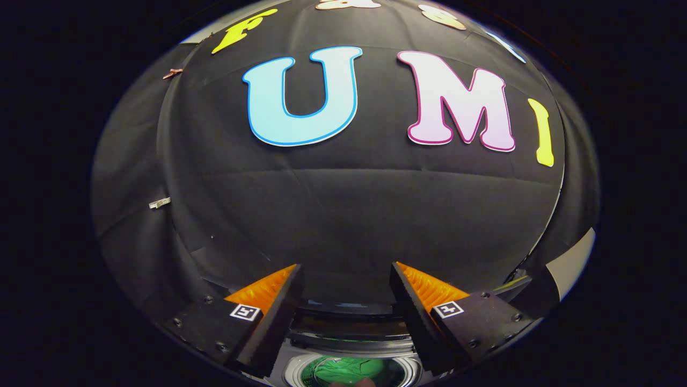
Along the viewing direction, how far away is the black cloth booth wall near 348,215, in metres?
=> 0.439 metres
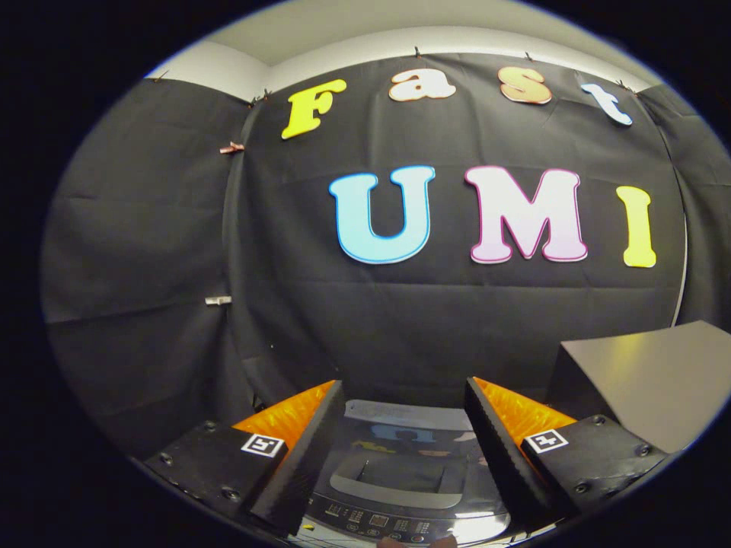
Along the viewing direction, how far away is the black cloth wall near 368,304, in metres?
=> 0.739 metres
